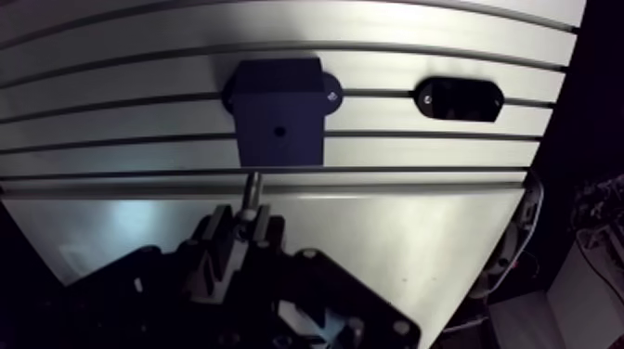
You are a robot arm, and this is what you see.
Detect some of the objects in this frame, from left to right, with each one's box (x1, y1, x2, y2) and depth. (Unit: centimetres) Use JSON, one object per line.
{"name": "black plastic bracket", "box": [222, 58, 343, 167], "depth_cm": 27.9}
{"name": "black plastic bracket", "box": [411, 77, 504, 123], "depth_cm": 33.3}

